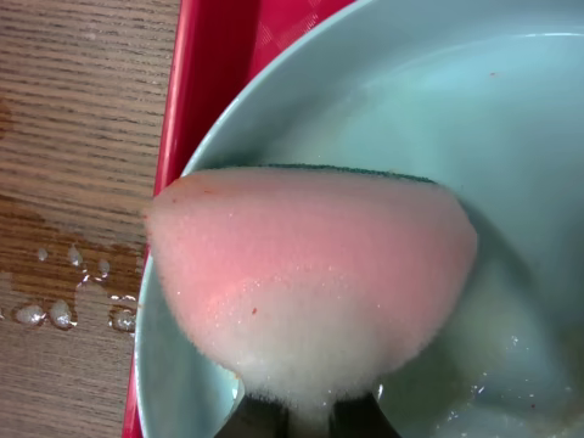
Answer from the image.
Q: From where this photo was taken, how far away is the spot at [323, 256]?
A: Depth: 7.4 centimeters.
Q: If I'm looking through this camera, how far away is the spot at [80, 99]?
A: Maybe 11.7 centimeters.
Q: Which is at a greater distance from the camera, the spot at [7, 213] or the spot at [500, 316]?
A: It would be the spot at [7, 213].
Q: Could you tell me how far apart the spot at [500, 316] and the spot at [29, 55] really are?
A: Straight line: 15.0 centimeters.
